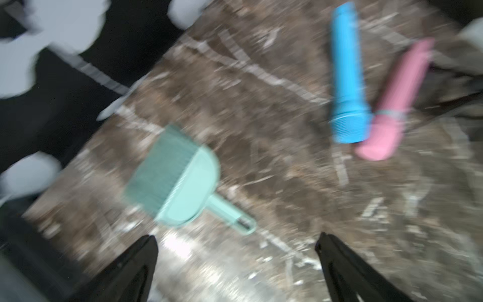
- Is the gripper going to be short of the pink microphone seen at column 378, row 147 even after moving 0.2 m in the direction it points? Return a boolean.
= false
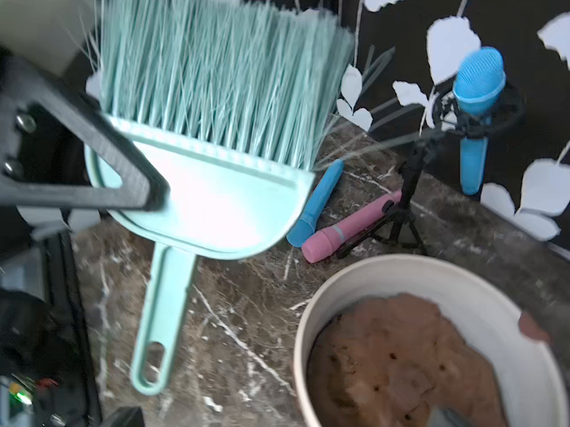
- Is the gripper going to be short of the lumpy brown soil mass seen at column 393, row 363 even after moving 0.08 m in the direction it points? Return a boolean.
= true
